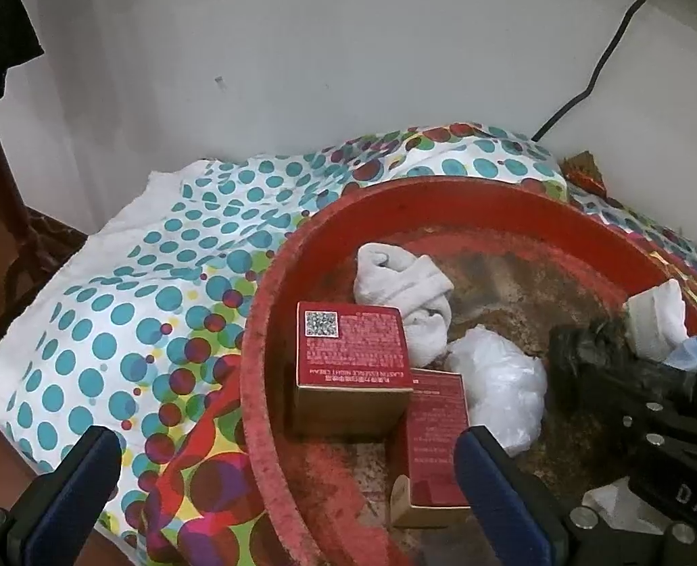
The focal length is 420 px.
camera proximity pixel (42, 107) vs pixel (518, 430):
pixel (518, 430)
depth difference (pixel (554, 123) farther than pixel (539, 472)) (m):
0.236
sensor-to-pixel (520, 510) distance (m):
0.072
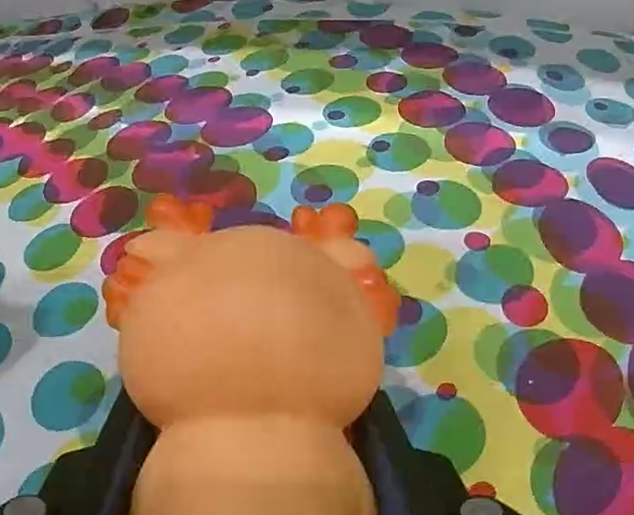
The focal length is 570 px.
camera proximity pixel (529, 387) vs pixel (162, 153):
pixel (529, 387)
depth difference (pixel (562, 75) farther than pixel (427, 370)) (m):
0.095
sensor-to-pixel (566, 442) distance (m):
0.130
